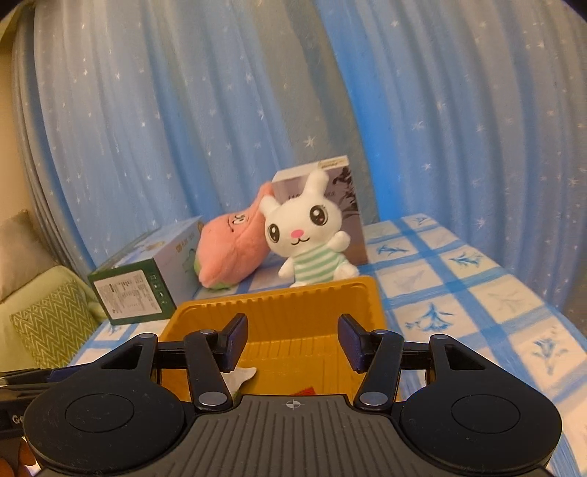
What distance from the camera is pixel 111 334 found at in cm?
48.4

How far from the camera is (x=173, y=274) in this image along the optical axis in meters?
0.498

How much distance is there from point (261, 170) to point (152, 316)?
0.483m

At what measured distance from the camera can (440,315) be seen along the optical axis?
0.318 metres

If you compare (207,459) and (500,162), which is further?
(500,162)

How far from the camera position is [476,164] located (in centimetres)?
53.8

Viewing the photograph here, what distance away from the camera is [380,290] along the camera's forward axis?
407 mm

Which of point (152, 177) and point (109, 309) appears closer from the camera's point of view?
point (109, 309)

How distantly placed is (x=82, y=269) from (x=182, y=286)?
3.569ft

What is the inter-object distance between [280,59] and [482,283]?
598mm

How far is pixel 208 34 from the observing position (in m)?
0.570

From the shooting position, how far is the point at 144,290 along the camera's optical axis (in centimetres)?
47.1

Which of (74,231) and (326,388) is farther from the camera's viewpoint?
(74,231)

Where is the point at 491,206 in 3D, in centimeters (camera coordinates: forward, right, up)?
(56.3, 50.9, 12.0)

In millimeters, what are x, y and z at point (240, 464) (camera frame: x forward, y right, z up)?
(37, -9, -37)

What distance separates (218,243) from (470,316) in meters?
0.440

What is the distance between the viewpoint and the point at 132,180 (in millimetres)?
821
